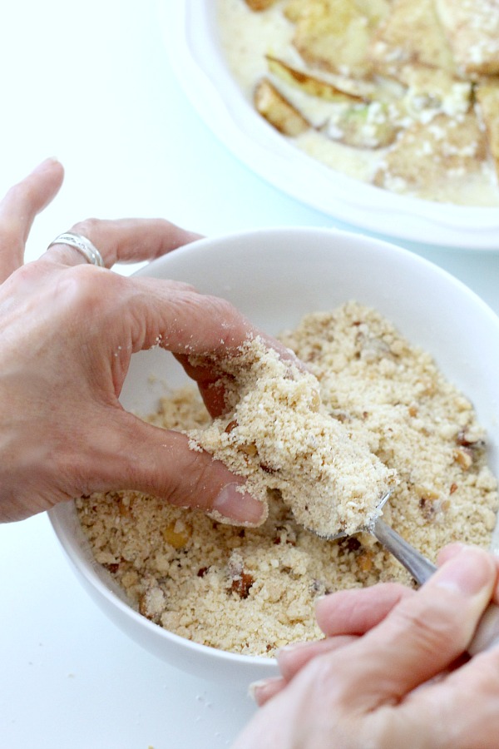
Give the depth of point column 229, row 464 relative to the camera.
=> 0.406 m.
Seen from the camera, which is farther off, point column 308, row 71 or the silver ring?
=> Point column 308, row 71.
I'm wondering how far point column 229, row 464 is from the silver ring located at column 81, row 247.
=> 0.093 m.
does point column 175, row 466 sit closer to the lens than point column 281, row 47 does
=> Yes.
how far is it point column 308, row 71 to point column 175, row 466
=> 0.254 m.
